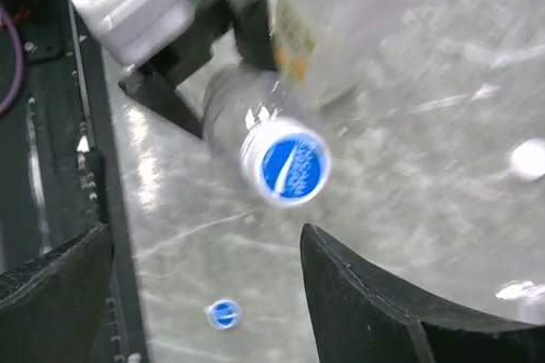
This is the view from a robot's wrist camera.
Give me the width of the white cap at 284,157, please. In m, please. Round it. 0.04 m
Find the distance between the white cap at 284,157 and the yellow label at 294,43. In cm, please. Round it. 23 cm
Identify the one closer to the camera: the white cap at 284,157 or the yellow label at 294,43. The white cap
